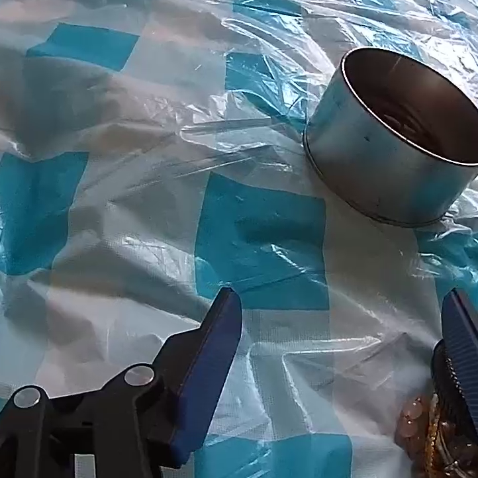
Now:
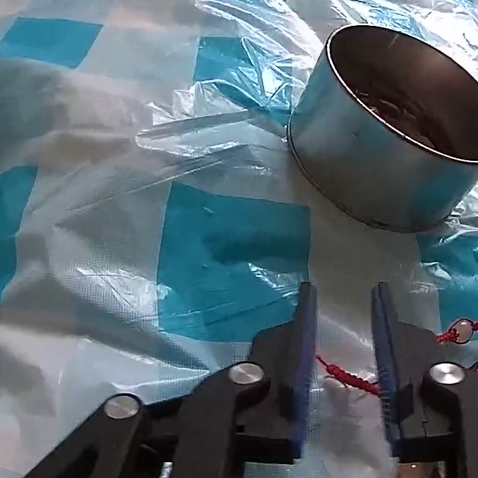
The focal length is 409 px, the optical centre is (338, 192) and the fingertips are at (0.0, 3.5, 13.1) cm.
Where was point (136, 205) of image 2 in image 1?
[180, 189]
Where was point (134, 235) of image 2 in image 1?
[177, 214]
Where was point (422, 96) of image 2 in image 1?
[420, 111]
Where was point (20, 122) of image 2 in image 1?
[69, 114]
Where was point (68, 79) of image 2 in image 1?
[116, 80]
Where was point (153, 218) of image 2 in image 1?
[194, 201]
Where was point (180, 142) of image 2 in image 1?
[217, 139]
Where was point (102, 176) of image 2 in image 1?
[151, 163]
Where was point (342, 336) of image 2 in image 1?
[350, 306]
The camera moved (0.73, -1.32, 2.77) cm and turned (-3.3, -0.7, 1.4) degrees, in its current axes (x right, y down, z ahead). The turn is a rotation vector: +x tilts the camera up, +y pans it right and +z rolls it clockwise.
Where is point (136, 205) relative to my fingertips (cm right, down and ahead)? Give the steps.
Same point in image 1: (180, 189)
Lens distortion: too large to triangulate
Estimated depth ≈ 12.8 cm
Right of the camera ≈ -6.9 cm
Down from the camera ≈ 0.4 cm
From the fingertips = (right, down, depth) − fingertips = (-6.9, 0.4, 12.8) − (0.0, 3.5, 13.1) = (-6.9, -3.1, -0.3) cm
Would closing now pinch that exact spot? no
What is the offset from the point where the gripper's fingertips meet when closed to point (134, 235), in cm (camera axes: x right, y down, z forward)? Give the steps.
Same point in image 1: (177, 214)
Lens distortion: too large to triangulate
Estimated depth ≈ 12.5 cm
Right of the camera ≈ -6.9 cm
Down from the camera ≈ 1.4 cm
From the fingertips = (right, down, depth) − fingertips = (-6.9, 1.4, 12.5) − (0.0, 3.5, 13.1) = (-6.9, -2.1, -0.6) cm
Would closing now pinch that exact spot? no
